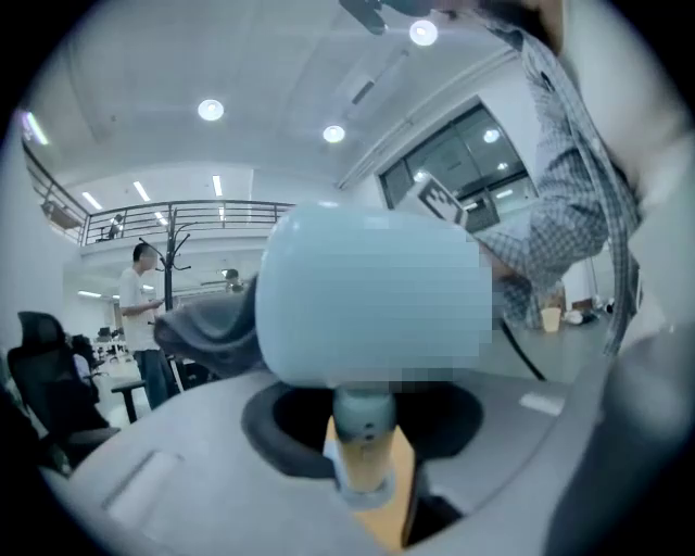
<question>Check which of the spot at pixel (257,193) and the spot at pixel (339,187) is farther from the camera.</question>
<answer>the spot at pixel (339,187)</answer>
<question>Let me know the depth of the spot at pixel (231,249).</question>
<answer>2.8 metres</answer>
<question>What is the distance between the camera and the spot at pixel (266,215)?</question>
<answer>3.4 metres</answer>
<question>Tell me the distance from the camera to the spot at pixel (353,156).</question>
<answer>4.4 metres</answer>
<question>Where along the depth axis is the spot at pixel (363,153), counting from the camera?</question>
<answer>4.0 metres</answer>
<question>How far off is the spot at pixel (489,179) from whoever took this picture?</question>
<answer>2.2 metres</answer>
